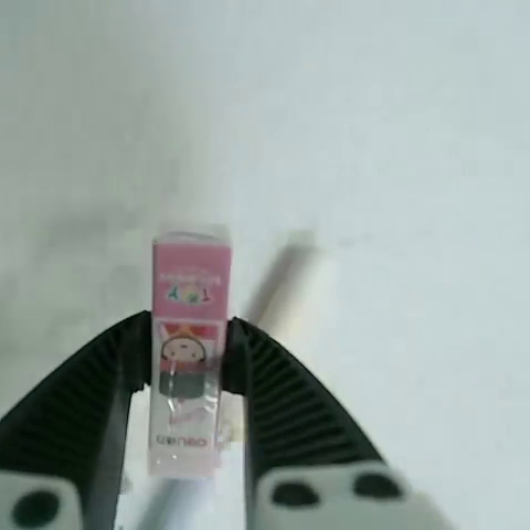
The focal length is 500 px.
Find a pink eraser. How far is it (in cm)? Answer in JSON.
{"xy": [191, 262], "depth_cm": 12.1}
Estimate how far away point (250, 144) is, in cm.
17.4
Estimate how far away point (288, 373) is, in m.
0.113
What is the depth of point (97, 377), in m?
0.109
